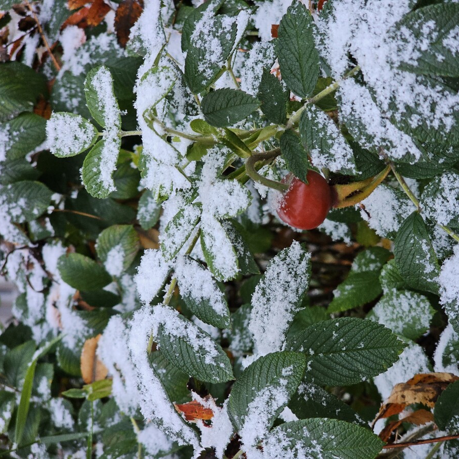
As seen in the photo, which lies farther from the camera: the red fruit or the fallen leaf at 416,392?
The fallen leaf.
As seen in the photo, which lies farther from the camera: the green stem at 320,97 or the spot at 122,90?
The spot at 122,90.
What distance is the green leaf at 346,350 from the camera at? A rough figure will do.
0.28 m.
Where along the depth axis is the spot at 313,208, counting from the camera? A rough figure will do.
0.26 m.
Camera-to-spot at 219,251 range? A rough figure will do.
0.26 m.
